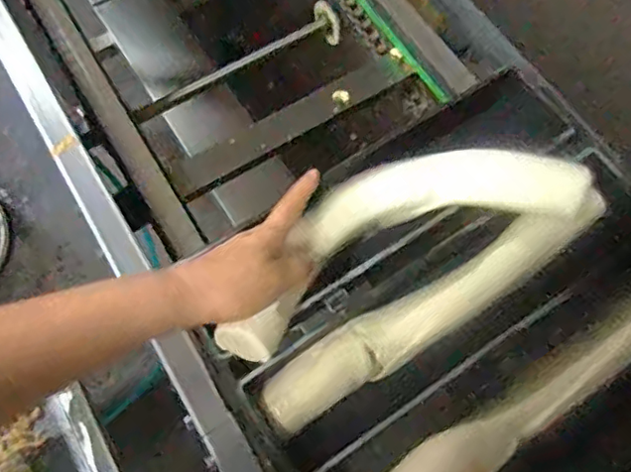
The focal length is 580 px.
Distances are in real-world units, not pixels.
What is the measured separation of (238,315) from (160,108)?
1.341ft

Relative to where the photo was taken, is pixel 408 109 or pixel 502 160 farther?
pixel 408 109

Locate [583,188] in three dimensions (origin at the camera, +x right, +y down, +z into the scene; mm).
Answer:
(217, -38, 469)

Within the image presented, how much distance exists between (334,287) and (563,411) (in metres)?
0.20

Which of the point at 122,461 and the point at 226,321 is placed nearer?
the point at 226,321

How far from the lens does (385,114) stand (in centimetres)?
68.5

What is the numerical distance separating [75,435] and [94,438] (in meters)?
0.02

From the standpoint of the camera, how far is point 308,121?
0.65 meters

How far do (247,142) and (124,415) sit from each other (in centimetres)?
34.9

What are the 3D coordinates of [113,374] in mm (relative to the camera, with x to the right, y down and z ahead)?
(-238, 163, 682)

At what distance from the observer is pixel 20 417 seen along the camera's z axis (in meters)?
0.66

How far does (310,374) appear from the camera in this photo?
46.2 cm

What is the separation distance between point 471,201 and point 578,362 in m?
0.16

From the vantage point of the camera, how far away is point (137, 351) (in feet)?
2.27

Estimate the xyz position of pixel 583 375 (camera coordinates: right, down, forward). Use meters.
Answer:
(0.215, 0.112, 0.464)

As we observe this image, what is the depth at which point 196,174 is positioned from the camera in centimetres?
61.6

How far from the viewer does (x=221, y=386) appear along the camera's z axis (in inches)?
17.92

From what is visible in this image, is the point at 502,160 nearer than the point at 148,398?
Yes

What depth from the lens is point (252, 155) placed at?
2.085ft

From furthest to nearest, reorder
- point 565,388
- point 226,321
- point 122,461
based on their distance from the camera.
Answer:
point 122,461, point 565,388, point 226,321

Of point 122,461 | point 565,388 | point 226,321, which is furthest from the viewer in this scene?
point 122,461

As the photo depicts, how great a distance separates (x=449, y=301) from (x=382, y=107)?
0.28 meters

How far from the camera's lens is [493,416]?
45.0cm
